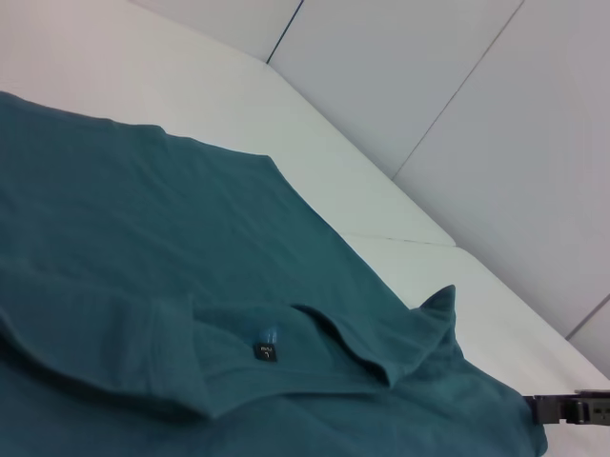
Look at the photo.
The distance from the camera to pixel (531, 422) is 479 mm.
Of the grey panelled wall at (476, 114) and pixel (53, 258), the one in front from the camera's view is pixel (53, 258).
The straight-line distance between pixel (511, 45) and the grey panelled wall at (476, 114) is 115 mm.
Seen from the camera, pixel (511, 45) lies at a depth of 912 mm.
